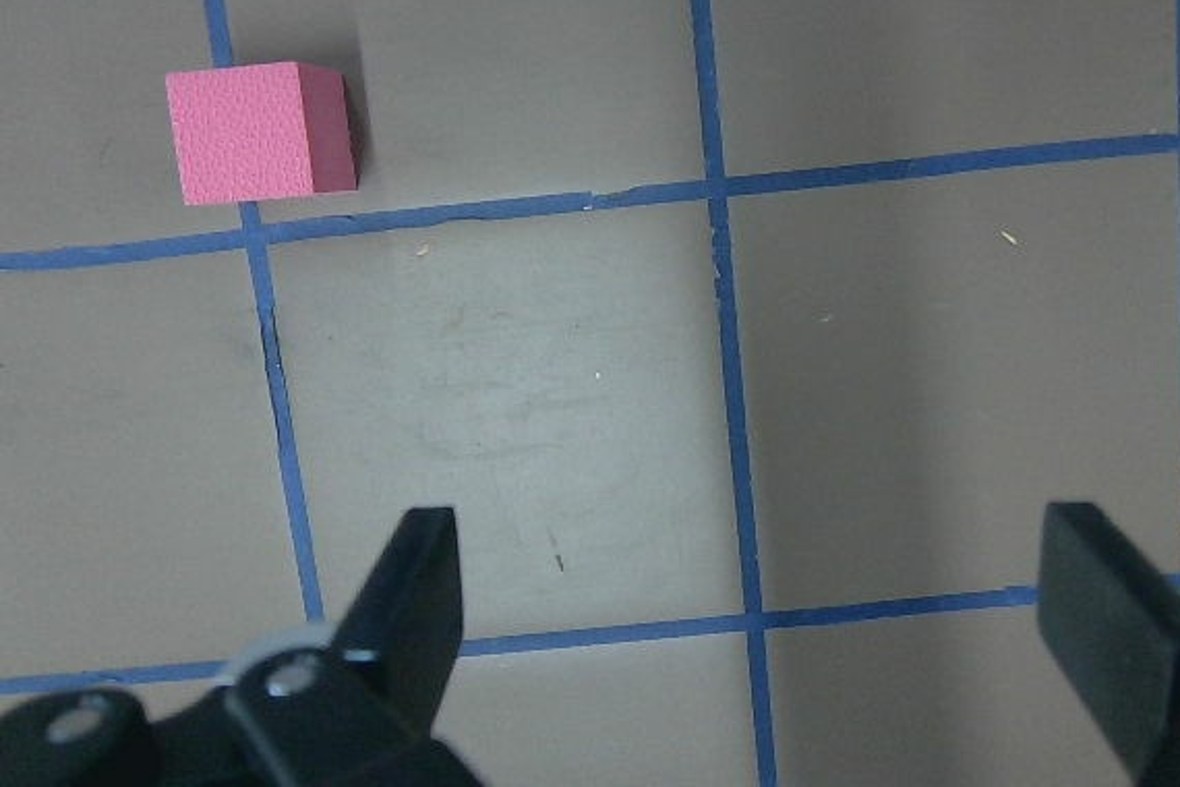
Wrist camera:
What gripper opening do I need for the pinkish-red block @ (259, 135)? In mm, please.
79 mm.

